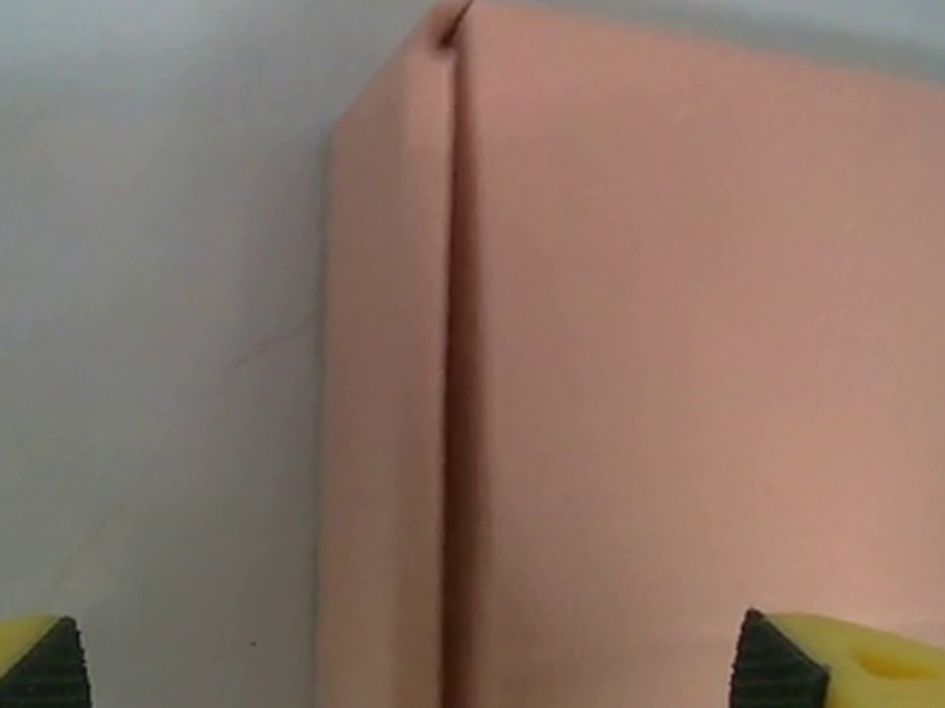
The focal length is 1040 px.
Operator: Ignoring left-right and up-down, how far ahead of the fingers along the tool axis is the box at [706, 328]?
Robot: Along the gripper's pointing direction, the box at [706, 328] lies ahead of the fingertips by 0.040 m.
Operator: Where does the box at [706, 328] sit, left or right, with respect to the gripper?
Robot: With respect to the fingers, the box at [706, 328] is located on the right.
